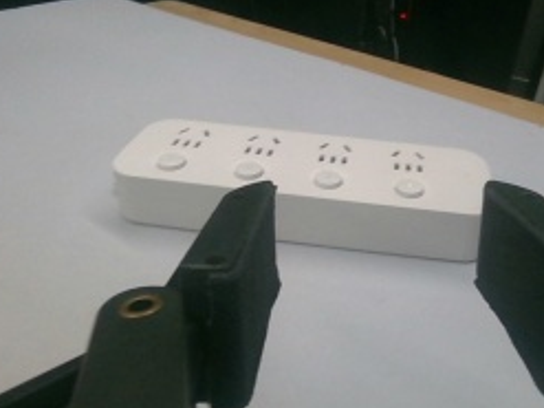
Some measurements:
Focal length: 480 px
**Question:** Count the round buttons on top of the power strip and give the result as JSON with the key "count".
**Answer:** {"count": 4}

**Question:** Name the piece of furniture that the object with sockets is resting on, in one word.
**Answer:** Table

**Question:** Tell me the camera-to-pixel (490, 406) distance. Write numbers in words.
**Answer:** seventeen centimetres

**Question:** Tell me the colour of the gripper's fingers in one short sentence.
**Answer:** The gripper's fingers are black.

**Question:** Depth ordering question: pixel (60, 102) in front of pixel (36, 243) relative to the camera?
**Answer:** no

